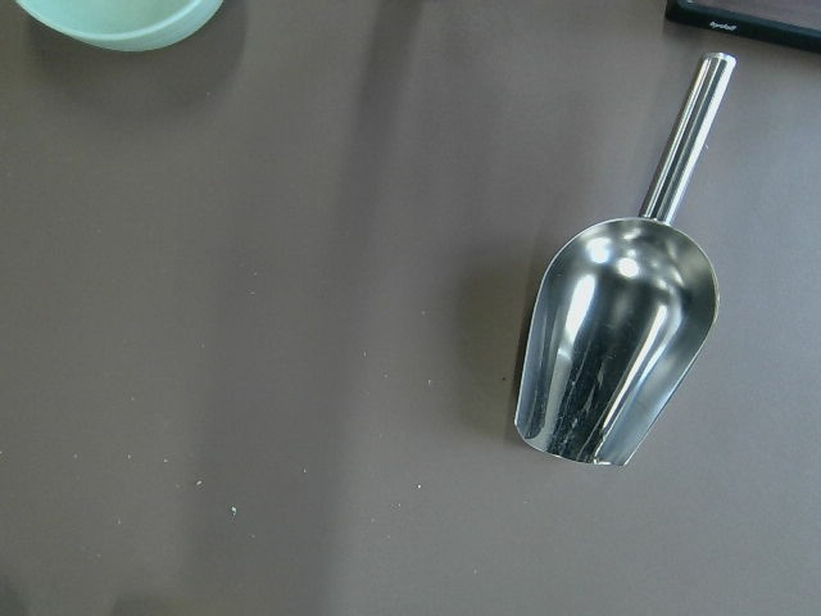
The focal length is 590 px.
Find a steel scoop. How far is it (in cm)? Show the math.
Location: (621, 340)
Endpoints: (592, 225), (718, 307)
Size in the image = √((718 - 592)² + (307 - 225)²) = 150 px
Actual size ≈ 8.1 cm
Distance from the camera = focal length · actual size / size in the image = 590 · 8.1 / 150 = 31.9 cm
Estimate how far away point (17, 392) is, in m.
0.362
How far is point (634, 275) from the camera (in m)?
0.333
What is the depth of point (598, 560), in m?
0.360
